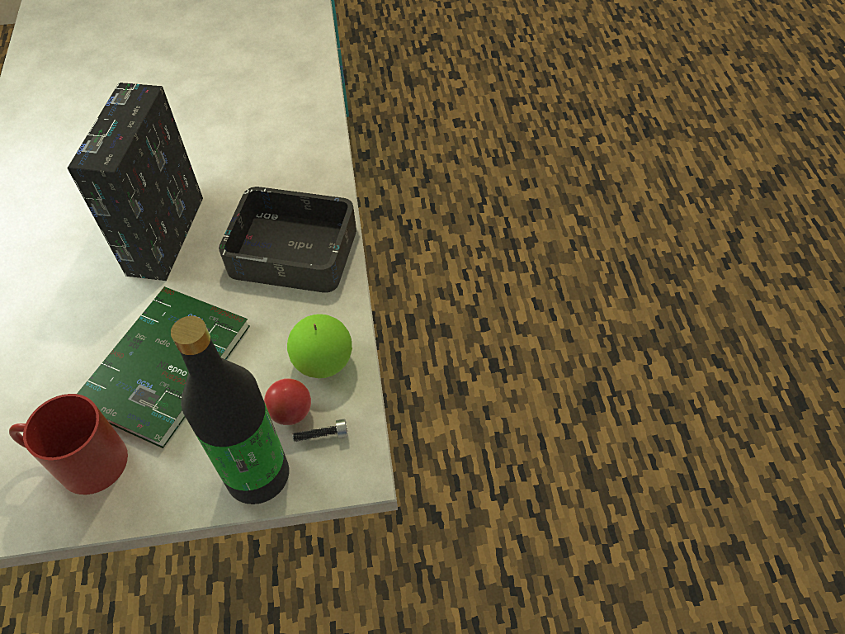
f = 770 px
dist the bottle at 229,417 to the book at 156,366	29.4 centimetres
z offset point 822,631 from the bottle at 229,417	94.5 centimetres
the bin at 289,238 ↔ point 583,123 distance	179.9 centimetres
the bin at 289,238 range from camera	111.8 centimetres
